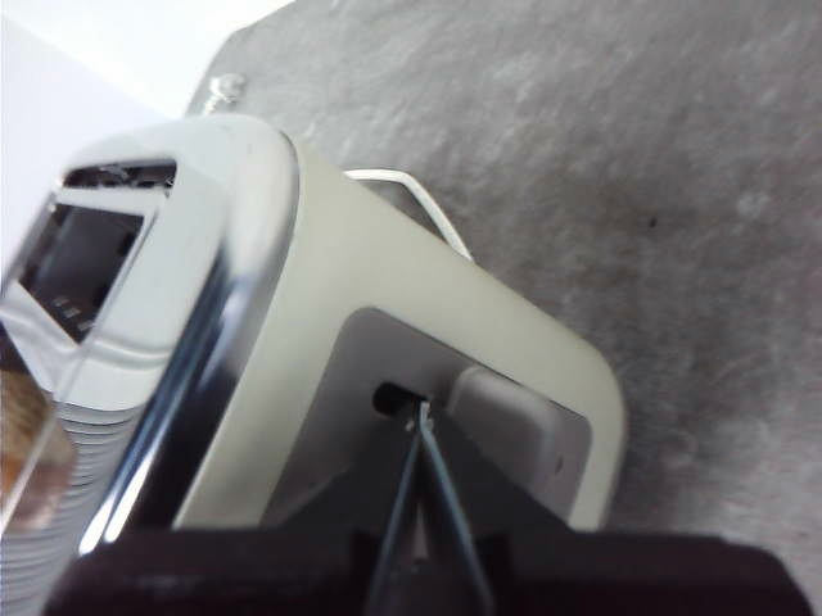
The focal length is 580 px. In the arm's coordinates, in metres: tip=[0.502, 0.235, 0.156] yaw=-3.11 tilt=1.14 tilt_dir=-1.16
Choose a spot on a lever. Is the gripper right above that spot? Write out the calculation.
Lever: pixel (384, 399)
Where the gripper would land: (656, 564)
Gap right in the image ≈ -0.008 m
Gap up in the image ≈ 0.011 m
Image right, in the arm's axes = (cos(yaw), sin(yaw)) = (cos(-3.11), sin(-3.11)) = (-1.000, -0.032)
Image up, in the arm's axes = (-sin(yaw), cos(yaw)) = (0.032, -1.000)
Move = gap right · image right + gap up · image up = -0.008 · (-1.000, -0.032) + 0.011 · (0.032, -1.000) = (0.008, -0.011) m
Goal = tip + move = (0.502, 0.235) + (0.008, -0.011) = (0.510, 0.224) m
Length of the move = √(0.008² + (-0.011)²) = 0.014 m
Lined up (within 0.02 m)? 0.014 < 0.02, so yes
